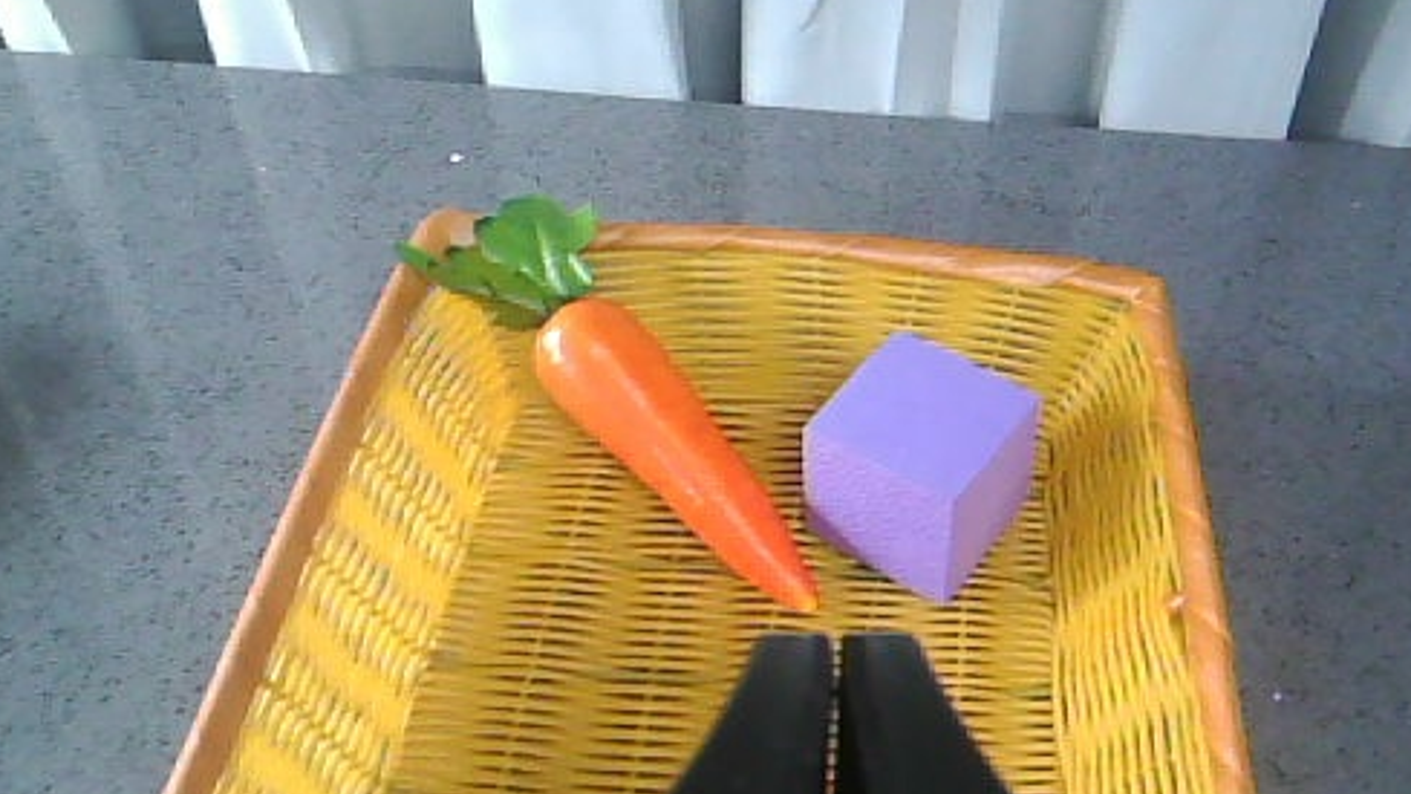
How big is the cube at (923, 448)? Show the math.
Actual size ≈ 8.0 cm
Endpoints: (861, 557), (973, 362)
Size in pixels = √((973 − 861)² + (557 − 362)²) = 225 px
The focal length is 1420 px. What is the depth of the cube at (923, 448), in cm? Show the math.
Depth = focal length × actual size ÷ size in pixels = 1420 × 8.0 ÷ 225 = 50.5 cm
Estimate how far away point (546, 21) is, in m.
0.691
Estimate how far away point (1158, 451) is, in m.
0.494
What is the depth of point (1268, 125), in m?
0.718
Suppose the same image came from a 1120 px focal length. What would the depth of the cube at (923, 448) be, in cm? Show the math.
Depth = focal length × actual size ÷ size in pixels = 1120 × 8.0 ÷ 225 = 39.8 cm
